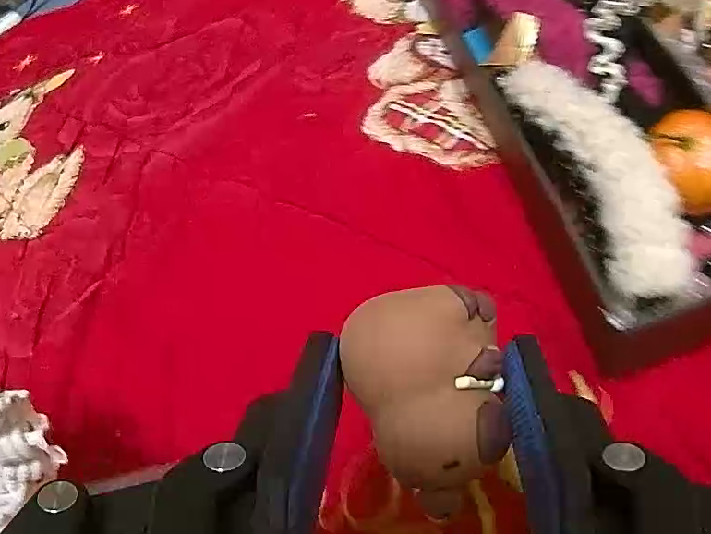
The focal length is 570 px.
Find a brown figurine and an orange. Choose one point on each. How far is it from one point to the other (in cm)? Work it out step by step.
Brown figurine: at (420, 353), depth: about 10.6 cm
Orange: at (702, 153), depth: about 18.0 cm
Gap across the image: about 10.8 cm
Depth gap = 18.0 - 10.6 = 7.4 cm
Total distance = sqrt(gap across the image^2 + depth gap^2) = sqrt(10.8^2 + 7.4^2) = 13.1 cm
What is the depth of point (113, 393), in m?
0.200
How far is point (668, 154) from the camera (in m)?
0.185
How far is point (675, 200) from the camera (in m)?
0.172
